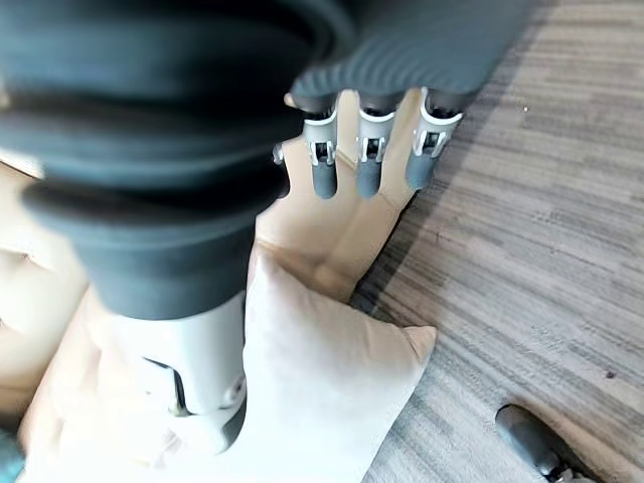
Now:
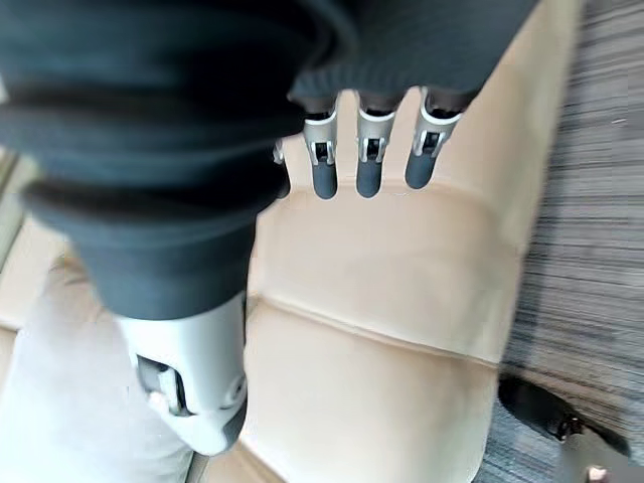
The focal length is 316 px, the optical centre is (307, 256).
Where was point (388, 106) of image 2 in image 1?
on the gripper
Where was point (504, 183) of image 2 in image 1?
hidden
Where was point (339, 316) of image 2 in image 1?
hidden
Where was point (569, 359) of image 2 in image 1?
[405, 292]
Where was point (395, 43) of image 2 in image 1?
on the gripper
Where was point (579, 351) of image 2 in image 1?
[414, 288]
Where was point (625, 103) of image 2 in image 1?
[541, 97]
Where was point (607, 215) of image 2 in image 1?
[478, 193]
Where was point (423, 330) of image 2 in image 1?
[267, 234]
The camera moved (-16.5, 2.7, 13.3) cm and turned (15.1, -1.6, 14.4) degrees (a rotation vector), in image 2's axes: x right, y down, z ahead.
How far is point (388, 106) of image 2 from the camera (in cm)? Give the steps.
Same point in image 1: it moves with the camera, so can't triangulate
Estimated depth: about 11.4 cm
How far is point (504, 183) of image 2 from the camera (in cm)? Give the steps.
Same point in image 1: hidden, so can't triangulate
Estimated depth: about 41.7 cm
